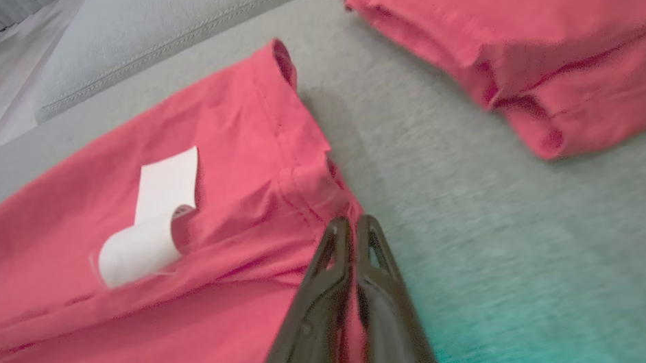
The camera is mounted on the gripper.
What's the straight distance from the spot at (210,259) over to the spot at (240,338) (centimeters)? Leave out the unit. 2.7
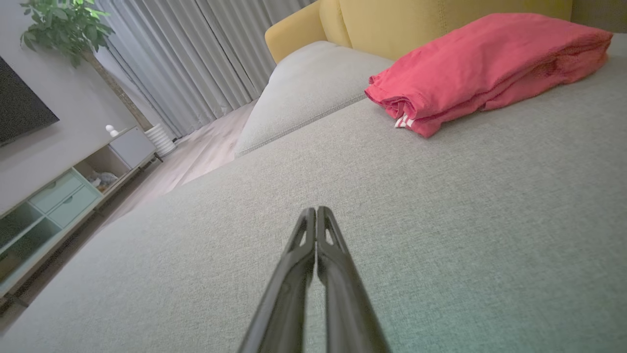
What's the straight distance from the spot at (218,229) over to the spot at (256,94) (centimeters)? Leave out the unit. 358.6
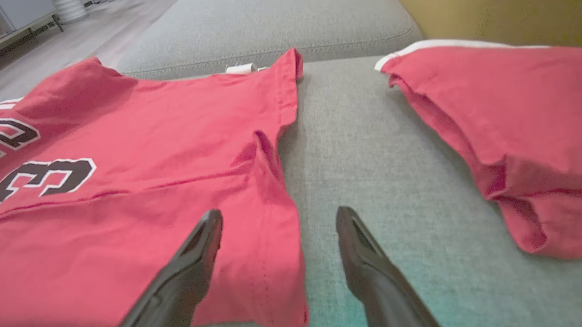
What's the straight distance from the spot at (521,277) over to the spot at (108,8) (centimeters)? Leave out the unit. 363.5
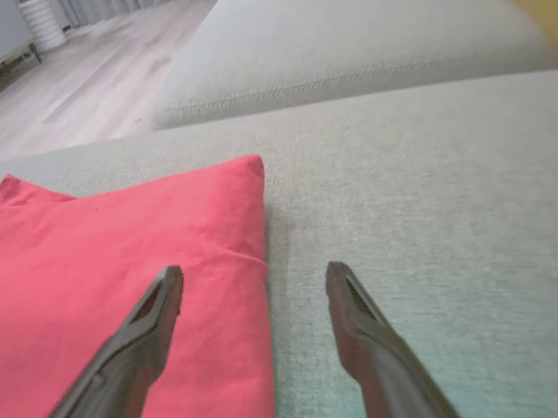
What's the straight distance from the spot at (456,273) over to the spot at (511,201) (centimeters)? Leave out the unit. 5.6
